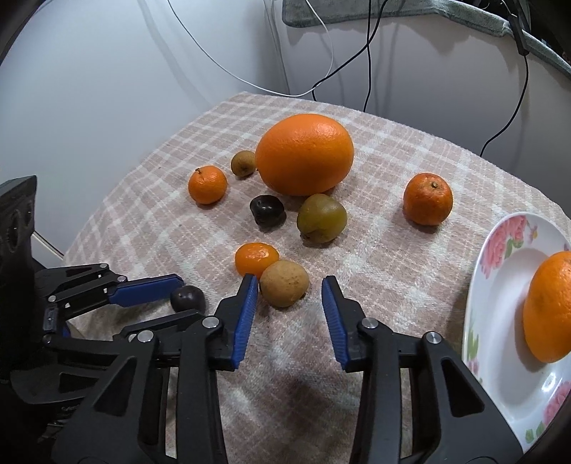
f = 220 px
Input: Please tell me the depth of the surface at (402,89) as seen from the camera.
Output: 0.305 meters.
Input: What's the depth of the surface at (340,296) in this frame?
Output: 0.097 meters.
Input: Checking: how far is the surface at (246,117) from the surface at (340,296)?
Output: 0.291 meters.
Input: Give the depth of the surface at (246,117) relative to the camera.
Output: 0.296 meters.
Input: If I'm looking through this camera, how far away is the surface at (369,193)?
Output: 0.170 meters.
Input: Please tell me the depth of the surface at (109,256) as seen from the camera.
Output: 0.180 meters.
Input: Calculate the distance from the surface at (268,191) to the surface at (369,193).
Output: 0.087 meters.
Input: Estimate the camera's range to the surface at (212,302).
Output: 0.137 meters.
